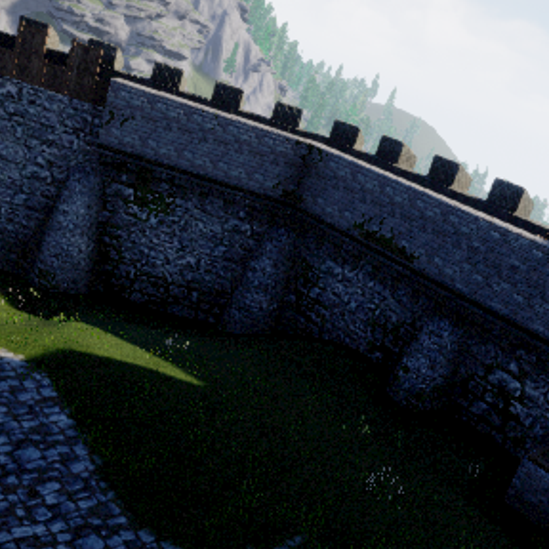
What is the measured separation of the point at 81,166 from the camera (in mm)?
25728

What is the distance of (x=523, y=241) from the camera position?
59.1 feet

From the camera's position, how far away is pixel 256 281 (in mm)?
25369

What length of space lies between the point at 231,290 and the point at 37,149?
9.71m

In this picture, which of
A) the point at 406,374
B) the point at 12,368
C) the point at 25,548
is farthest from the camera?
the point at 406,374

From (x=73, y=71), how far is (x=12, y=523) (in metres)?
18.3

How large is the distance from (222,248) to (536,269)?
1337cm

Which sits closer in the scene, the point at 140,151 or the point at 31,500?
the point at 31,500

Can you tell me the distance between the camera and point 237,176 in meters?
25.0

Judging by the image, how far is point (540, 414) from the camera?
59.9ft

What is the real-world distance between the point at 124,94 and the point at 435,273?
545 inches

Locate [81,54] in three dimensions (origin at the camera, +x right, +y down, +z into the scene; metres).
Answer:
(-7.37, -8.60, 24.40)

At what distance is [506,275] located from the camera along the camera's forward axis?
1844 cm

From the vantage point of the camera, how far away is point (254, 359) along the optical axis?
70.4ft

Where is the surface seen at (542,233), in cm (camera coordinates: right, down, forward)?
(990, -153, 2147)

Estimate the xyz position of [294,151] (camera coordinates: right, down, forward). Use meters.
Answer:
(0.91, -4.99, 24.47)

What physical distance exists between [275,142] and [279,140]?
0.17 metres

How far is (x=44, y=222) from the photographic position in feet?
86.9

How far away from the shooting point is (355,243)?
75.3 ft

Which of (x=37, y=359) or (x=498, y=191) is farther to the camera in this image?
(x=498, y=191)

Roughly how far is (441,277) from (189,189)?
37.1 ft

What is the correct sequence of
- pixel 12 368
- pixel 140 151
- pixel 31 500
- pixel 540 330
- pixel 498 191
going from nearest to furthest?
pixel 31 500 < pixel 12 368 < pixel 540 330 < pixel 498 191 < pixel 140 151

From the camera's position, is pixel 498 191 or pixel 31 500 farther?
pixel 498 191
